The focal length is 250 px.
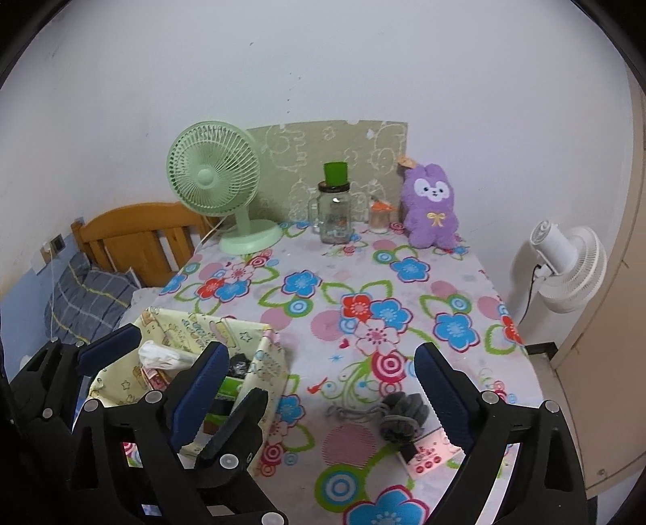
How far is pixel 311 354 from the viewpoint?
33.6cm

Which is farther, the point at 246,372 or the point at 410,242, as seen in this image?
the point at 410,242

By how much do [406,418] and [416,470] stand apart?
0.066 m

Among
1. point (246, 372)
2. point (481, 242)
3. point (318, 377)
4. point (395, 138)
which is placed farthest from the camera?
point (481, 242)

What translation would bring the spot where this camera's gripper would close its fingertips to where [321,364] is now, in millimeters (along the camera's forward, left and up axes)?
(193, 1, -81)

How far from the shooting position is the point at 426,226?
520 mm

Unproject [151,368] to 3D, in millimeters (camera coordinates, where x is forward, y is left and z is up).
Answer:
(241, 210, -113)

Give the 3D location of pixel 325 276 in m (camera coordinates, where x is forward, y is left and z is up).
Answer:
(0.483, -0.008, 0.001)

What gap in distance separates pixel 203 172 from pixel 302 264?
0.921 feet

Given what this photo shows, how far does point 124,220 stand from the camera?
0.732 metres

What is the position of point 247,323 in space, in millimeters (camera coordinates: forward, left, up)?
(257, 79, -50)

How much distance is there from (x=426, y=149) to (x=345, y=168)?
0.804 ft

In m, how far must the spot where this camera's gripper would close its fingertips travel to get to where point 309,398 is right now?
0.189

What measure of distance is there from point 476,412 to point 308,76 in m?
0.682

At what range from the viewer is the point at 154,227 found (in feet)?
2.418

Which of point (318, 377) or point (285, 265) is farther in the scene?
point (285, 265)

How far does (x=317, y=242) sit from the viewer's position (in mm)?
602

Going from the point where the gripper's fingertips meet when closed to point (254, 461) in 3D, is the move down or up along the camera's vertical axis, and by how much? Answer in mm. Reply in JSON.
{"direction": "down", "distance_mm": 150}

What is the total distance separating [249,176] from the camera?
452 millimetres

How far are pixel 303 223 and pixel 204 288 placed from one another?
34.1 cm

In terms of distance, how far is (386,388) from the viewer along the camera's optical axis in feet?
0.926

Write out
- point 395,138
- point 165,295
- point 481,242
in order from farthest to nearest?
point 481,242 → point 395,138 → point 165,295

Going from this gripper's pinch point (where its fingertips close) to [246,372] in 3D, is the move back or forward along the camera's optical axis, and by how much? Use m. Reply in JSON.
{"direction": "forward", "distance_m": 0.130}

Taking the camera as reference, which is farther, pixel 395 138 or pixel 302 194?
pixel 302 194

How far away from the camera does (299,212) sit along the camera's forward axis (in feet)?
2.293

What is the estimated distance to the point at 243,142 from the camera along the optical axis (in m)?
0.408
